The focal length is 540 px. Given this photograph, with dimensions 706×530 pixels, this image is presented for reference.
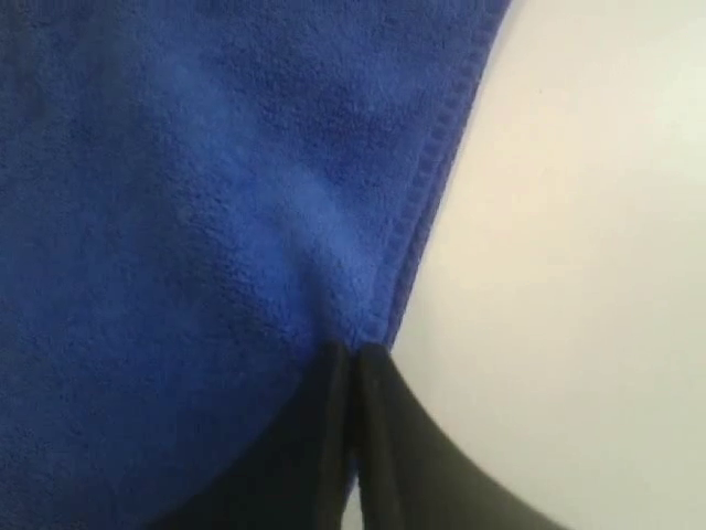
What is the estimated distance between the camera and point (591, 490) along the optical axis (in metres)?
0.14

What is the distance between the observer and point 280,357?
0.13 metres

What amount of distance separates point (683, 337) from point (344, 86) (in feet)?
0.38

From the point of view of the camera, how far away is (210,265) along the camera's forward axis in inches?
5.48

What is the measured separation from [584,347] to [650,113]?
0.07 metres

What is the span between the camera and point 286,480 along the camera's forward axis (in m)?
0.07

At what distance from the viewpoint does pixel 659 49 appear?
0.507 feet

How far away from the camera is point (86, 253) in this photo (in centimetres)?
14.7

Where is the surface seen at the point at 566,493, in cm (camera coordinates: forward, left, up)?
(14.2, -5.6, -6.5)

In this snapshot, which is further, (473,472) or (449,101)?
(449,101)

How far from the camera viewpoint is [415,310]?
0.489 ft

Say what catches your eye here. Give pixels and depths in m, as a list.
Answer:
- towel [200,221]: 0.142 m

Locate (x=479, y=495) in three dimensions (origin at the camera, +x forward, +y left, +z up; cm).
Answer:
(6.6, -1.5, -3.0)

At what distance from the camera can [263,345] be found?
0.13 metres

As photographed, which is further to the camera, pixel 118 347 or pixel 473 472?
pixel 118 347

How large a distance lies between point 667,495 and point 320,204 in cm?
11.7

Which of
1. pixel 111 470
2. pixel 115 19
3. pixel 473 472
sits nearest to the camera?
pixel 473 472
